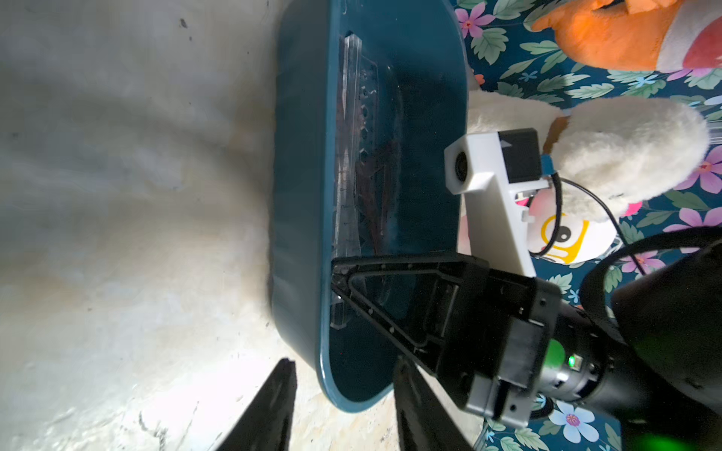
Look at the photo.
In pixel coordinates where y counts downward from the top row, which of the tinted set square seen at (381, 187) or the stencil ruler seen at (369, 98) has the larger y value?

the tinted set square

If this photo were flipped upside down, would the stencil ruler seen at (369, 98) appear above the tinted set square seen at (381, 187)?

no

